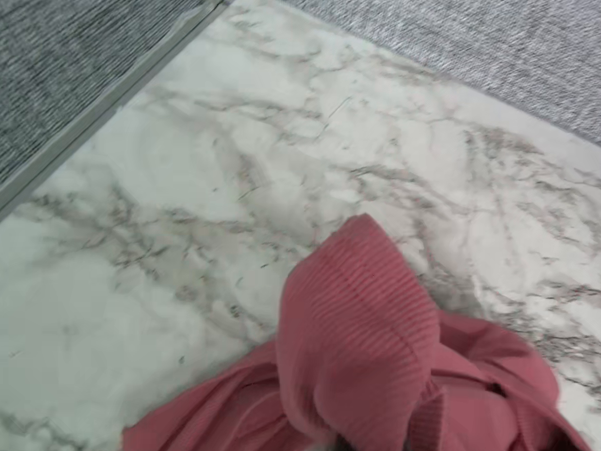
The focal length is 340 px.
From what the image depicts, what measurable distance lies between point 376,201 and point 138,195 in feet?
0.673

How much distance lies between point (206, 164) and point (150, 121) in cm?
6.8

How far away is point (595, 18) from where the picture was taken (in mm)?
346

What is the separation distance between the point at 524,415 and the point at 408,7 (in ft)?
1.477

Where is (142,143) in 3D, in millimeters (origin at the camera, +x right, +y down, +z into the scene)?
(-135, -68, 339)

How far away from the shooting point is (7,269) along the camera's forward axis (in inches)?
11.03

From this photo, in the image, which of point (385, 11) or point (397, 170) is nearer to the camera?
point (397, 170)

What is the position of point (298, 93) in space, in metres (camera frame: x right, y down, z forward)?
(0.001, -0.137, 0.388)

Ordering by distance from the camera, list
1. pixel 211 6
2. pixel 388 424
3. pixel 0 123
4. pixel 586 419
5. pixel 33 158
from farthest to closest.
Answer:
pixel 211 6 → pixel 33 158 → pixel 0 123 → pixel 586 419 → pixel 388 424

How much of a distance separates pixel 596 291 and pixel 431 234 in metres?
0.182

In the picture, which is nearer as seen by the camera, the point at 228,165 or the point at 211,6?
the point at 228,165

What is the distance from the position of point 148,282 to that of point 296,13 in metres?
0.364

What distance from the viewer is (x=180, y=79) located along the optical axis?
1.244 ft

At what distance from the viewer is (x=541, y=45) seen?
1.284 feet

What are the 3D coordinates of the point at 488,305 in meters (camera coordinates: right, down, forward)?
(0.172, 0.068, 0.286)

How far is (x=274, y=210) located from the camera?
1.039ft

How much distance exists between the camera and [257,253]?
29.6cm

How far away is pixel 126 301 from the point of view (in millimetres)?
273

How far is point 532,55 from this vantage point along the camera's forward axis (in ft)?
1.324

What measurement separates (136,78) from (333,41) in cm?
22.9

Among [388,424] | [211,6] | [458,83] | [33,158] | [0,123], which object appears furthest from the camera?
[211,6]

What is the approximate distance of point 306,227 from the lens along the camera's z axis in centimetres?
31.1
